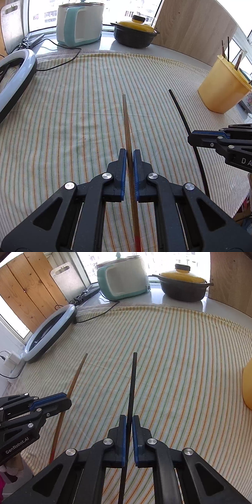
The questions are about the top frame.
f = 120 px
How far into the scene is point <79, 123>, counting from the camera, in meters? 0.171 metres
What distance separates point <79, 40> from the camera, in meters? 0.276 metres
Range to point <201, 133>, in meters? 0.138 metres
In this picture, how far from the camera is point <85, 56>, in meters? 0.262 metres
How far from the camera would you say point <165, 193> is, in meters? 0.062 metres
